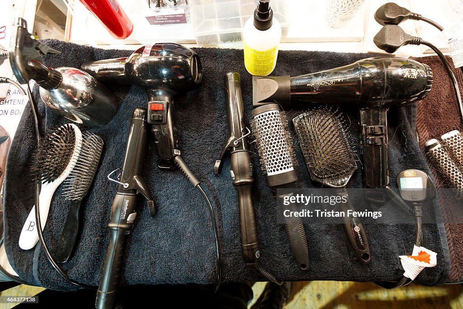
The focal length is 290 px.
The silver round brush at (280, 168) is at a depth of 40.8cm.
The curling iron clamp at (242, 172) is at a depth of 40.9cm.
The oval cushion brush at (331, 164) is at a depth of 43.2cm.
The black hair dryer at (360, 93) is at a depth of 42.4cm.
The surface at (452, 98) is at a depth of 49.3cm.
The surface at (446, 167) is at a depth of 44.8cm.
